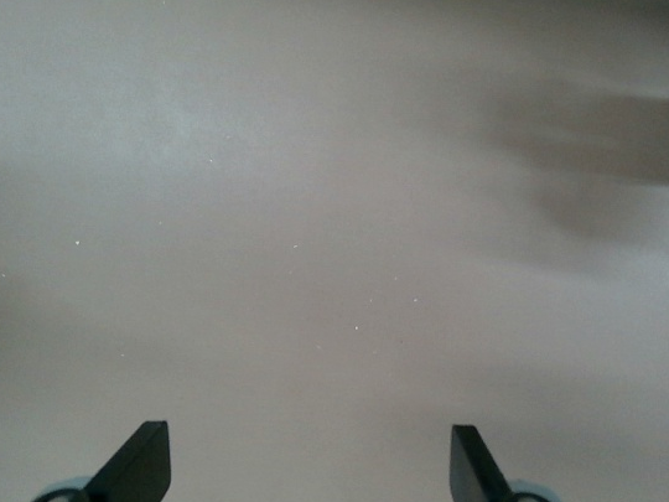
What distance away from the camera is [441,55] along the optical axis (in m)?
0.550

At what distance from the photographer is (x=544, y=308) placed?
0.559 m

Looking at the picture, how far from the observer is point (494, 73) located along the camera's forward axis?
54.7 centimetres

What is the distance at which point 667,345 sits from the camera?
0.553 metres

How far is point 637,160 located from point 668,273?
0.451 feet

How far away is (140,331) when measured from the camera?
0.590 meters

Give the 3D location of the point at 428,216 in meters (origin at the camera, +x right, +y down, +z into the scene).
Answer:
(0.110, -0.040, 0.561)

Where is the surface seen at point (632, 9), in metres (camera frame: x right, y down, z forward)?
(0.336, -0.273, 0.534)

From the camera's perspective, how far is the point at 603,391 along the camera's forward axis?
0.560 meters

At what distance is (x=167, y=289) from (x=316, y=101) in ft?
0.940

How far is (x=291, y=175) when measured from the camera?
1.862ft

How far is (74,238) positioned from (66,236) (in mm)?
11

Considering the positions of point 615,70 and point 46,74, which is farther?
point 46,74

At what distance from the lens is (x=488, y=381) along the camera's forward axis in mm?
568

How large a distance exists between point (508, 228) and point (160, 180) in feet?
1.364

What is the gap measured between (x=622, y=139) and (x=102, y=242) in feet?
2.054

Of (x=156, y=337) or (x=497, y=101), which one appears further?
(x=156, y=337)

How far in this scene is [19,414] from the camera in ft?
1.987

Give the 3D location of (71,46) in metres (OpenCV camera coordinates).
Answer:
(-0.311, -0.241, 0.575)

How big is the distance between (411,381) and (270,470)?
0.686ft
